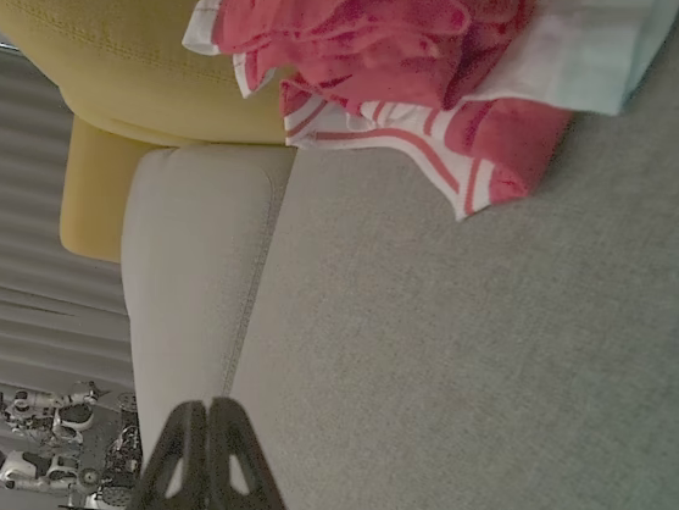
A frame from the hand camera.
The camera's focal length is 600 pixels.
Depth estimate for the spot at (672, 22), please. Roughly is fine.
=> Approx. 17 centimetres.
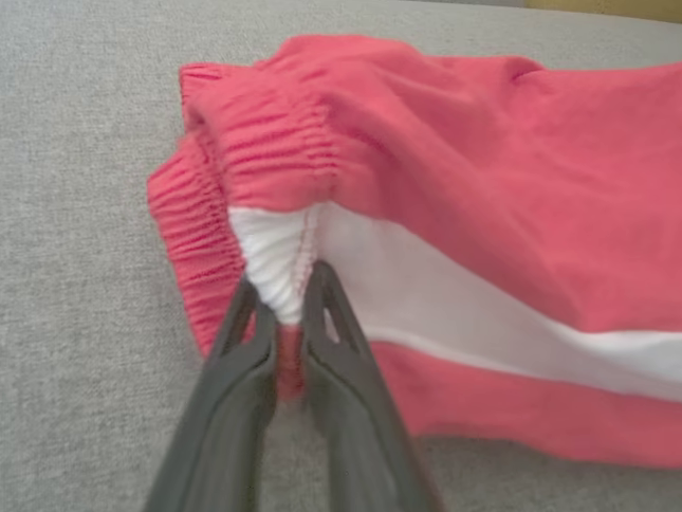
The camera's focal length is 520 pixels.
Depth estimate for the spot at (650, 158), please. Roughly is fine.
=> Approx. 19 centimetres.
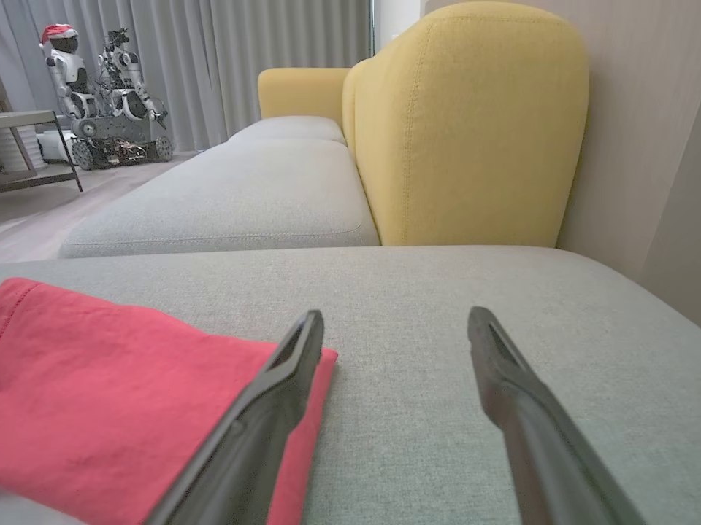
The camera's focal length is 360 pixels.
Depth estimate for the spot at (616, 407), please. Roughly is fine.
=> Approx. 21 centimetres.
